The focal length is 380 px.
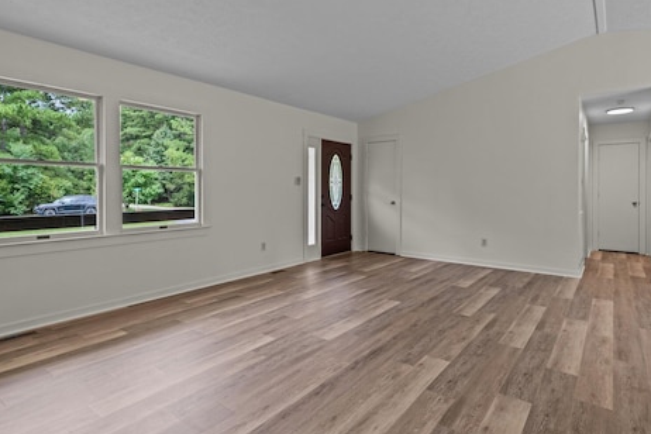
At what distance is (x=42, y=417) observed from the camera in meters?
2.12

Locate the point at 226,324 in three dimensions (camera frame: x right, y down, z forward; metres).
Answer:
(-0.85, 0.92, 3.41)

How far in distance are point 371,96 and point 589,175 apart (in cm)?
452

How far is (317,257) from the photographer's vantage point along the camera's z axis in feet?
21.1

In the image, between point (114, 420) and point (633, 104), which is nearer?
point (114, 420)

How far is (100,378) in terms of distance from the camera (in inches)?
99.5

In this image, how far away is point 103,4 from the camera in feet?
9.60

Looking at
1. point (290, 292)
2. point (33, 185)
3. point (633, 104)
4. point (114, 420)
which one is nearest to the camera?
point (114, 420)

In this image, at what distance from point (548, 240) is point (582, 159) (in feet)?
4.33

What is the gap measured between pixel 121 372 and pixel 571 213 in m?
5.30

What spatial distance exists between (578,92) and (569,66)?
371 millimetres

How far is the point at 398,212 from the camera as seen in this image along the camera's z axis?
667 centimetres

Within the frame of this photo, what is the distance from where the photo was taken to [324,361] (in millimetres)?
2685

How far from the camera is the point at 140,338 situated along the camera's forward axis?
3.15 m

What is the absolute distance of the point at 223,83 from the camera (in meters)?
4.68

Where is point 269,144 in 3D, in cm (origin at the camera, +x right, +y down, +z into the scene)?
(-78, -104, 548)

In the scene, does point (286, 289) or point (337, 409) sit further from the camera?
point (286, 289)

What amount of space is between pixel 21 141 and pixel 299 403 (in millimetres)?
3145

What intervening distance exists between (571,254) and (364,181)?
357 cm

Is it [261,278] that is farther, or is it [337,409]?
[261,278]

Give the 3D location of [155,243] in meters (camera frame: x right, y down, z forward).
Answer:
(-1.81, 0.27, 4.26)

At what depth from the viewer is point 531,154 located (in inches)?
207

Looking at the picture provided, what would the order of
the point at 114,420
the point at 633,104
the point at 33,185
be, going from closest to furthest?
the point at 114,420 < the point at 33,185 < the point at 633,104
